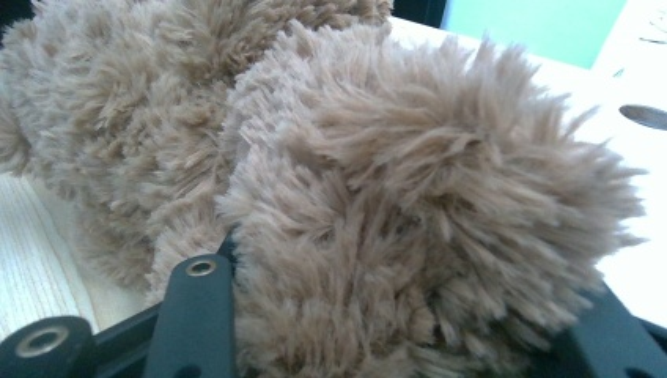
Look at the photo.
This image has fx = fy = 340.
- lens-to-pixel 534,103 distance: 6.4 cm
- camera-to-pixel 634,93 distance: 35.1 cm
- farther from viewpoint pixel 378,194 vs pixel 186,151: pixel 186,151
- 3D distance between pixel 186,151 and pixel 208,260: 5.1 cm
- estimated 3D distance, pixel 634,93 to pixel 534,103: 40.5 cm
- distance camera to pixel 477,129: 6.3 cm
